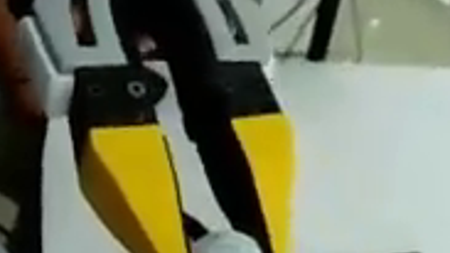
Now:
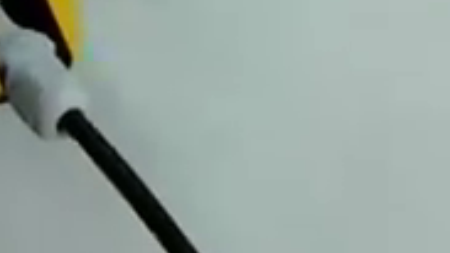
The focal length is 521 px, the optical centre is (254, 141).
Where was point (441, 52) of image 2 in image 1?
out of view
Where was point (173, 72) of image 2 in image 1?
[342, 229]
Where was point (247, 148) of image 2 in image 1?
out of view
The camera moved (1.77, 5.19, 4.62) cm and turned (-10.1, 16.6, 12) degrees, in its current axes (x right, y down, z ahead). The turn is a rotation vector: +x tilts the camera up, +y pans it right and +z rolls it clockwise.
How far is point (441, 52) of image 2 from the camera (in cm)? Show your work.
Same point in image 1: out of view, so can't triangulate
Estimated depth: about 57.9 cm
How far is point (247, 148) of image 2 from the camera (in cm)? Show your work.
Same point in image 1: out of view, so can't triangulate
Estimated depth: about 39.2 cm
